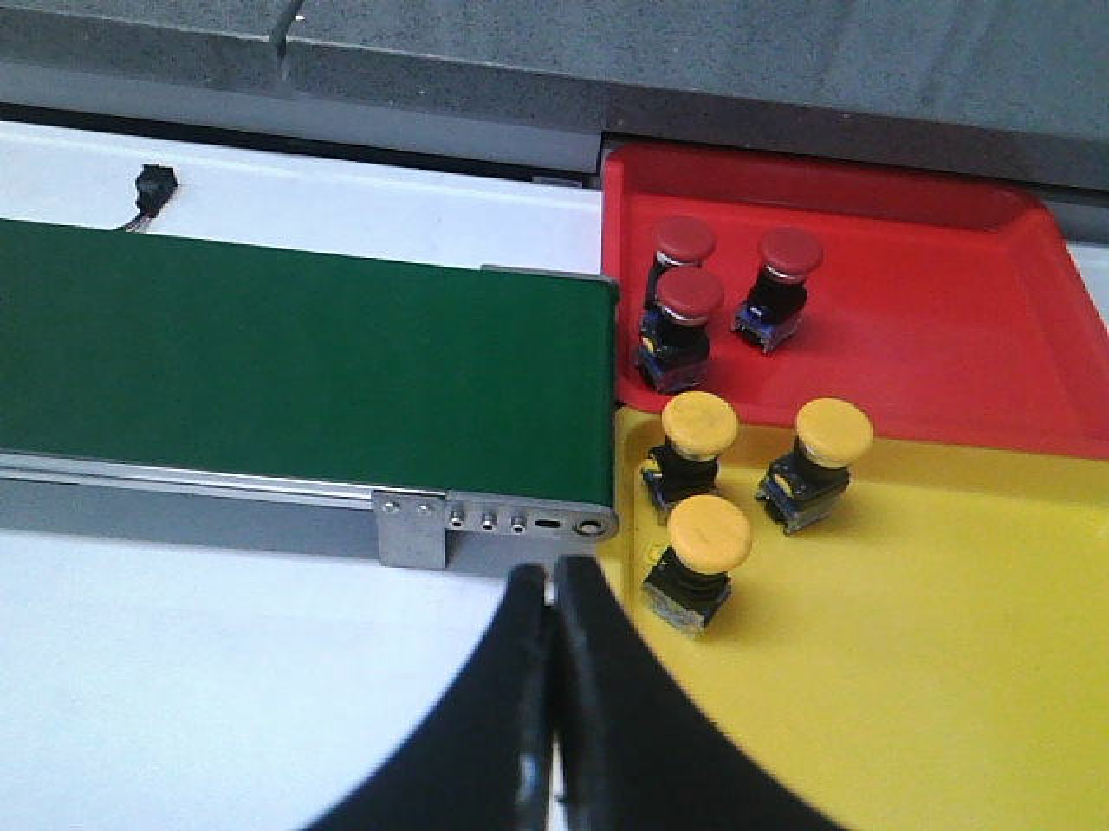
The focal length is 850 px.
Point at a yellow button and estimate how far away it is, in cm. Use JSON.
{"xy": [711, 528], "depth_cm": 38.3}
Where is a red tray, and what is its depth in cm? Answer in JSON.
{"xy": [953, 321], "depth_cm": 58.9}
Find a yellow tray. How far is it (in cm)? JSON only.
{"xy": [903, 657], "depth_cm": 43.1}
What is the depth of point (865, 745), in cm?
40.1
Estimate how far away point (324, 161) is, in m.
0.640
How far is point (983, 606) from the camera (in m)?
0.453
